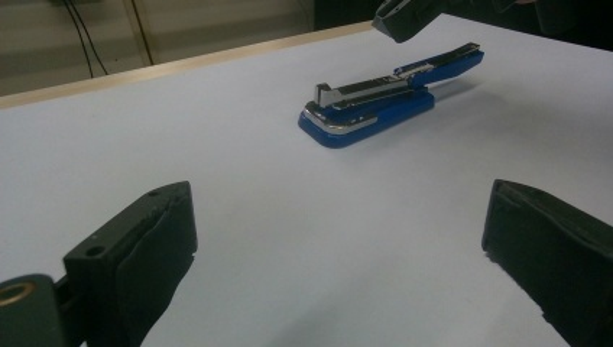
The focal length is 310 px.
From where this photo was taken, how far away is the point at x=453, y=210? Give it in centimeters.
Estimated at 20.4 centimeters.
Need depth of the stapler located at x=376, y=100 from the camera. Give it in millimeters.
274 millimeters or so.
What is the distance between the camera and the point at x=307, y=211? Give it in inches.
I'd say 7.9 inches.
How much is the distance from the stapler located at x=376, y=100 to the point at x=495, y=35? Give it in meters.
I'd say 0.360 meters.
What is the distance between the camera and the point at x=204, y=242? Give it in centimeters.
18.2 centimeters, roughly.
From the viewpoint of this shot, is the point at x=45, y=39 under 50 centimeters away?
No
